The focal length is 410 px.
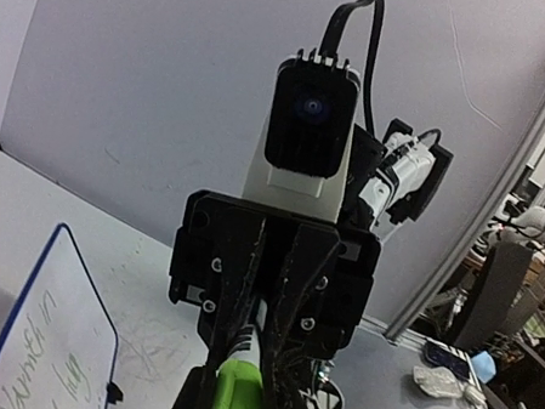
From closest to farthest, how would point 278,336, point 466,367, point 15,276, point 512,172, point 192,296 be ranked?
point 278,336
point 192,296
point 15,276
point 512,172
point 466,367

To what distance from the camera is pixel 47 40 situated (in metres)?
0.742

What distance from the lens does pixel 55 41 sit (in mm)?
744

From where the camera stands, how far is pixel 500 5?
63.5 cm

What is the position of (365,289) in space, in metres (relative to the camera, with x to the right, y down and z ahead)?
(0.047, 0.043, 0.202)

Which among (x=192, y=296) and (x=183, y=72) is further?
(x=183, y=72)

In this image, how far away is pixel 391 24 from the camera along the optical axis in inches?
26.68

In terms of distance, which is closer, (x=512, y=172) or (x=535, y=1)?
(x=535, y=1)

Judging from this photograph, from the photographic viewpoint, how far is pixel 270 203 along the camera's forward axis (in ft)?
0.669

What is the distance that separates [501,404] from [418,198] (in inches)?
30.24

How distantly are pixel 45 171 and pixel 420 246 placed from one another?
859mm

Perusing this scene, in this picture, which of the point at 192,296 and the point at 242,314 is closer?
the point at 242,314

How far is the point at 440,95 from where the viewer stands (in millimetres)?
718

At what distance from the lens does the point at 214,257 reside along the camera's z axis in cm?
19.6

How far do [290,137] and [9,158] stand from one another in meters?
0.848

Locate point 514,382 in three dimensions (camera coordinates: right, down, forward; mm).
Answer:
(1577, 1180, 2225)

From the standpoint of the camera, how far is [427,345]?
95.5cm

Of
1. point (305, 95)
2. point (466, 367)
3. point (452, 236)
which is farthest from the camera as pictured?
point (466, 367)

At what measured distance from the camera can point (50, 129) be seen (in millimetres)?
821

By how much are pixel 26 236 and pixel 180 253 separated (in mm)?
586

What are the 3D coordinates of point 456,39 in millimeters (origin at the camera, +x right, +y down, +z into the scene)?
(347, -297, 673)

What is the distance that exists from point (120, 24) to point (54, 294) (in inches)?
22.47

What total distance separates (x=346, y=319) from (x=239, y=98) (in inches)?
24.76
